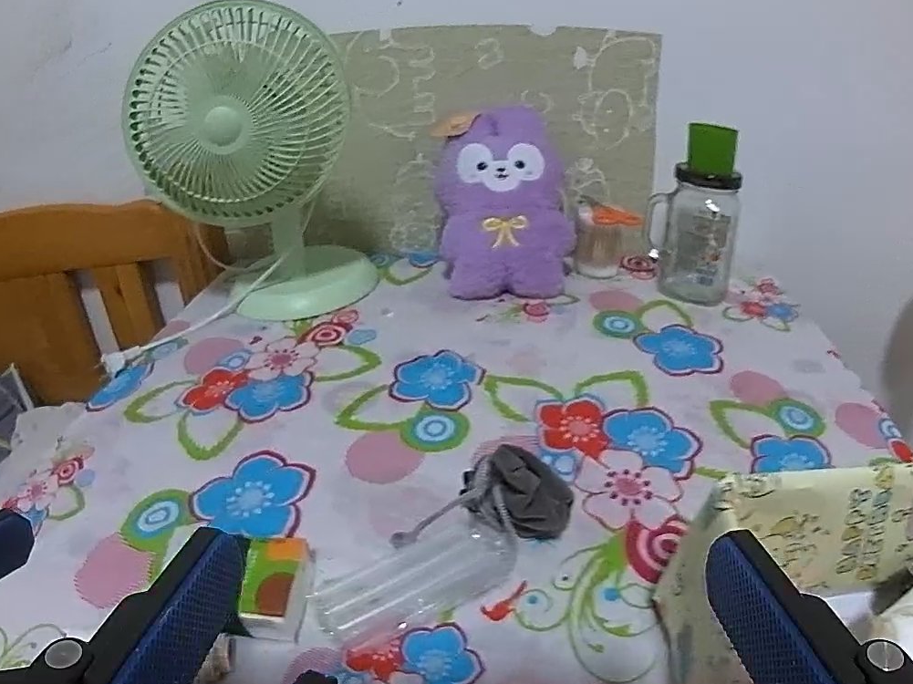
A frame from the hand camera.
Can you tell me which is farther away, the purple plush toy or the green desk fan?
the purple plush toy
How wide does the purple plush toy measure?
12.7 centimeters
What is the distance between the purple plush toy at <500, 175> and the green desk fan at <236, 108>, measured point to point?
27.3 centimeters
